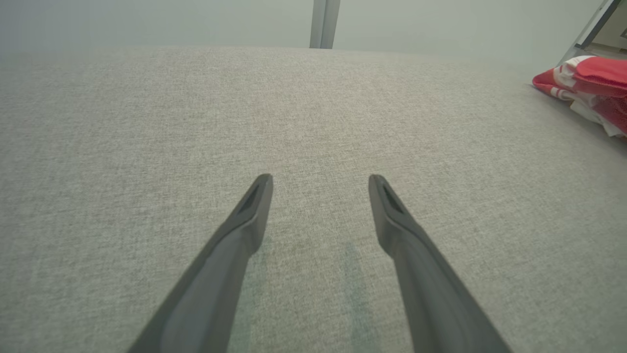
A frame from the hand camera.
<question>Is pixel (52, 73) more than 18 in from where the picture was taken?</question>
<answer>no</answer>
<question>Could you estimate how far pixel (435, 168) is from the camera? No need to be exact.</question>
<answer>7 in</answer>
<question>In this image, which is closer: pixel (135, 149) or pixel (140, 109)?</question>
<answer>pixel (135, 149)</answer>
<question>How long would a straight line from pixel (140, 109) to pixel (52, 73) be? No need to be exact.</question>
<answer>4 in</answer>
<question>How far is pixel (135, 149) from pixel (206, 239)? No need to be exact.</question>
<answer>3 in</answer>
<question>Depth reading at pixel (313, 214)? No need to be exact.</question>
<answer>5 in</answer>
